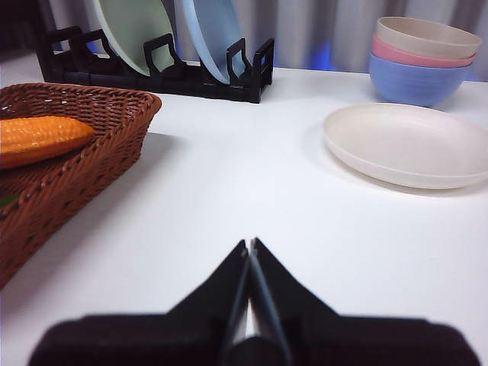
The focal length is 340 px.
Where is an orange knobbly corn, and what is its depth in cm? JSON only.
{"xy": [42, 139], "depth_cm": 34.0}
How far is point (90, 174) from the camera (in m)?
0.305
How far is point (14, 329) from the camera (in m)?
0.219
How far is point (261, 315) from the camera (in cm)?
9.9
